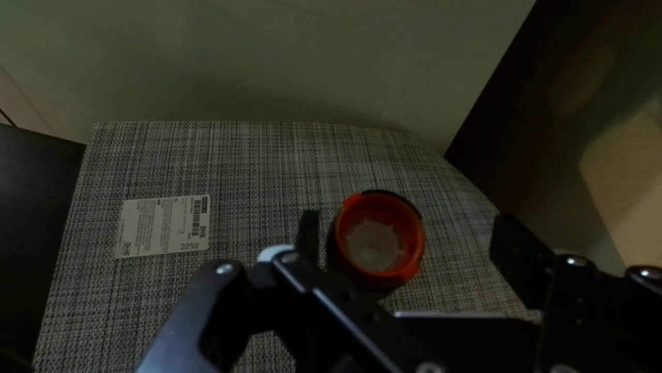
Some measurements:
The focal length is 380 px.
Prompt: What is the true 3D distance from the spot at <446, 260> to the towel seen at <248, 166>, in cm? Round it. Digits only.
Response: 17

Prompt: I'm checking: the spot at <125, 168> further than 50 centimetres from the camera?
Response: no

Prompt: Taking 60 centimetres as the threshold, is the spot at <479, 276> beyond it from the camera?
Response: no

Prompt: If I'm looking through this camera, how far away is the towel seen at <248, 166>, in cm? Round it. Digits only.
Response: 31

